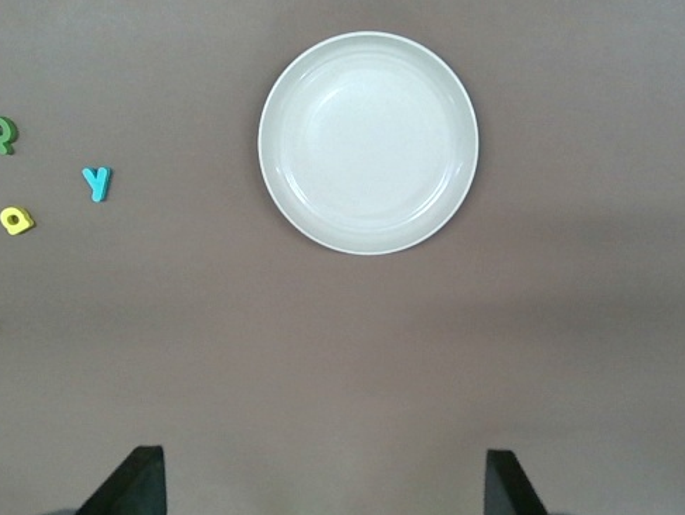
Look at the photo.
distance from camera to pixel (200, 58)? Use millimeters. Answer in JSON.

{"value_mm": 499}

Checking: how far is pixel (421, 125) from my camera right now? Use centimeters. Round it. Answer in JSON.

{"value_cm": 50}

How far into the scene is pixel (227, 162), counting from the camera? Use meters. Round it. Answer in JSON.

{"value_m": 0.53}

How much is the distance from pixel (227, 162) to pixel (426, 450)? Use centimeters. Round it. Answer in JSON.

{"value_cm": 38}

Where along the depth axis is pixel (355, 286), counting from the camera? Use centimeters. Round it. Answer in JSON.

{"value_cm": 56}

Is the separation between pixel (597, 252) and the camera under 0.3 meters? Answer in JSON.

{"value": false}

